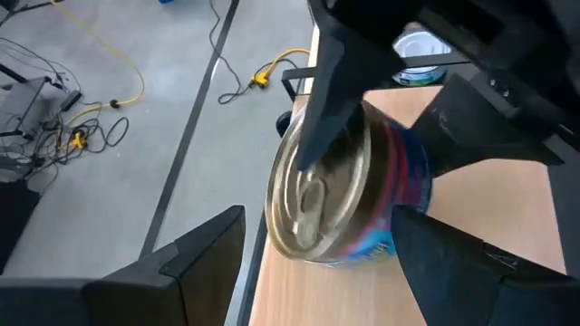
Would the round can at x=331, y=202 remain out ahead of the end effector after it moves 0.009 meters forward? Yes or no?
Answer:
yes
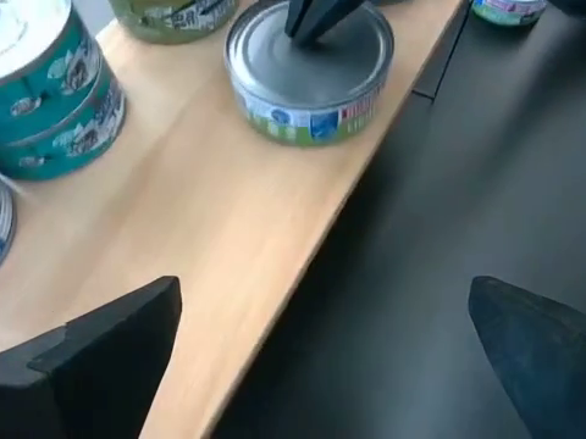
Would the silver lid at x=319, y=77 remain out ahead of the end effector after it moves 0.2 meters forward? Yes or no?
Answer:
no
